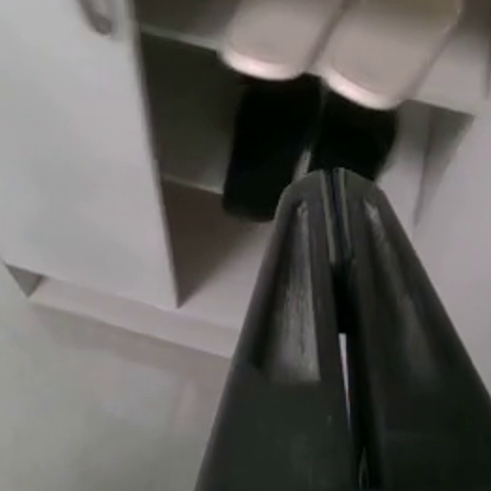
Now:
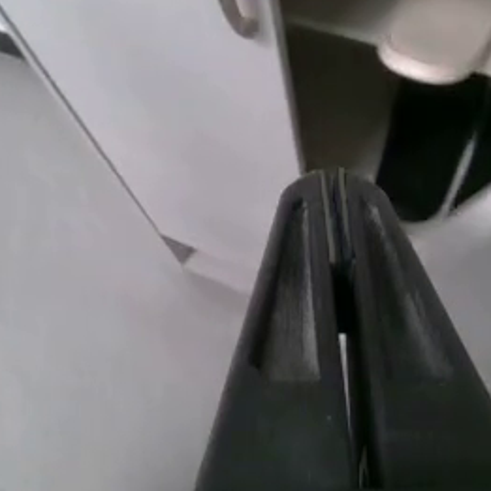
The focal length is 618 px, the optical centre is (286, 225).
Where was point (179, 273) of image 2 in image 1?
[25, 307]
